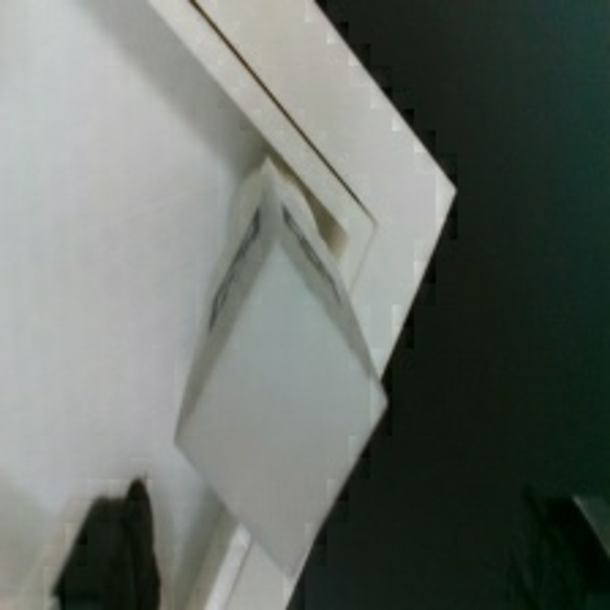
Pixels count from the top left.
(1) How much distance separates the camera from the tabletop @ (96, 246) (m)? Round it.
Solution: 0.16
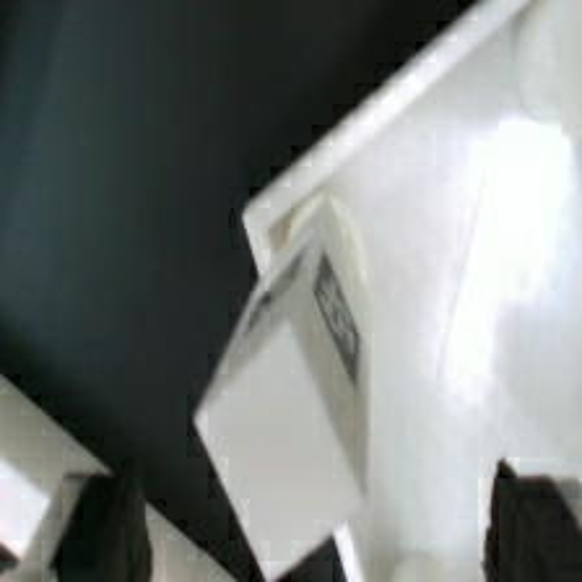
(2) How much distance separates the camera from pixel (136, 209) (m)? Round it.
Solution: 0.19
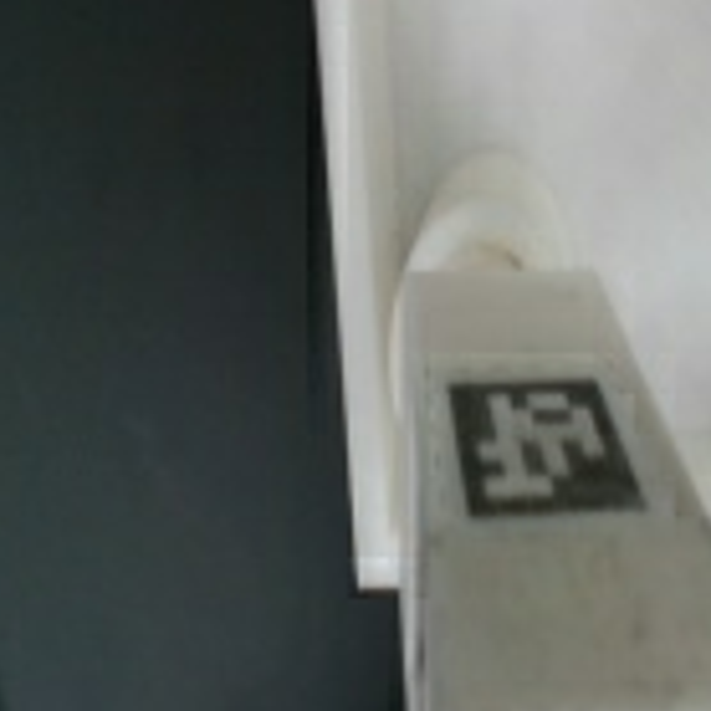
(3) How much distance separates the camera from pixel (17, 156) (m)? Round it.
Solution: 0.19
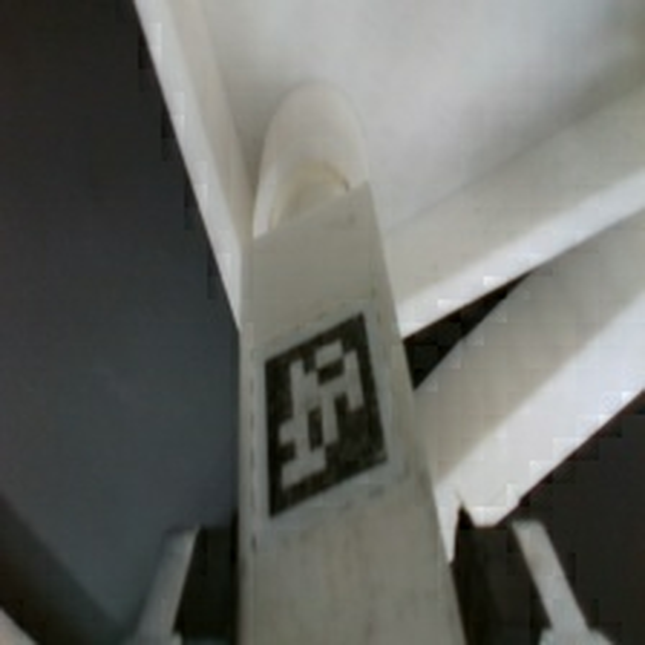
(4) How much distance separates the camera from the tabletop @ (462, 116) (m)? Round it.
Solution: 0.14
